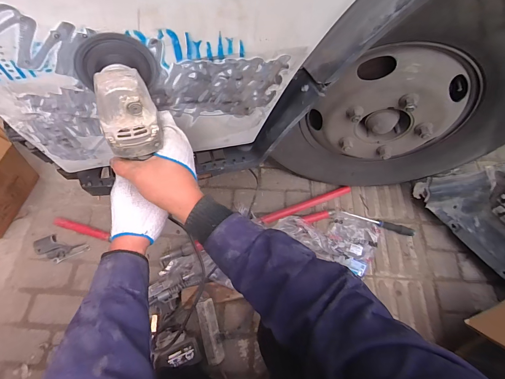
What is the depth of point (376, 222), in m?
1.008
